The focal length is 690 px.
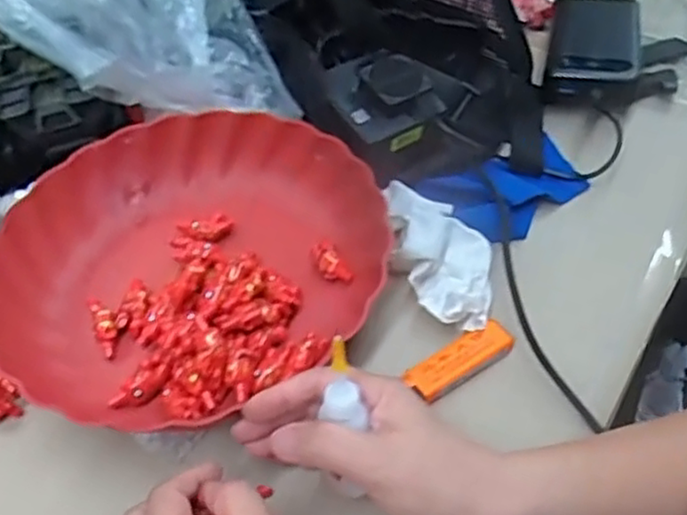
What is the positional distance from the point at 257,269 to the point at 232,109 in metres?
0.130

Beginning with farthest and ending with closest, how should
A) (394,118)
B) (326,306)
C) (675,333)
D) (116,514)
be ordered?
(675,333) → (394,118) → (326,306) → (116,514)

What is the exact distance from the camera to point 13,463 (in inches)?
16.13

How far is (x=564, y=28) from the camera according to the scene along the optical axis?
676 mm

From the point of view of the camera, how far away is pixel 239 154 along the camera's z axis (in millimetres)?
520

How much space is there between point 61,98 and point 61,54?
0.030 metres

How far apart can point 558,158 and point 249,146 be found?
23.1 cm

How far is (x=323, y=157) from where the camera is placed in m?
0.494

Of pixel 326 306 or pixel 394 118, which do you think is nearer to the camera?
pixel 326 306

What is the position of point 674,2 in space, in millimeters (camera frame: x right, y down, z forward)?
(320, -245, 672)

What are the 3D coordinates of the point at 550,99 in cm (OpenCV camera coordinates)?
(16.7, -12.6, 55.7)

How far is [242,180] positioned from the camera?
1.711 ft

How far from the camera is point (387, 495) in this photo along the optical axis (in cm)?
29.7

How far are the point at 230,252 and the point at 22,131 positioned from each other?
0.185 metres

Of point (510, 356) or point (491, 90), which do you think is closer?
point (510, 356)

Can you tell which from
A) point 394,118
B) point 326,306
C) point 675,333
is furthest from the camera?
point 675,333

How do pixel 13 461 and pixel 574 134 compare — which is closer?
pixel 13 461

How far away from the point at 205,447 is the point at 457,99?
0.318 metres

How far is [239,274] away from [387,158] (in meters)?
0.138

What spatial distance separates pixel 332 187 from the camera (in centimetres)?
48.6

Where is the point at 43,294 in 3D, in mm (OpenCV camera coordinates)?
(-193, 26, 461)

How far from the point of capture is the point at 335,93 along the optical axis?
0.513 meters

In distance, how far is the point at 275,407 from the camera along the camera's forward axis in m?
0.343
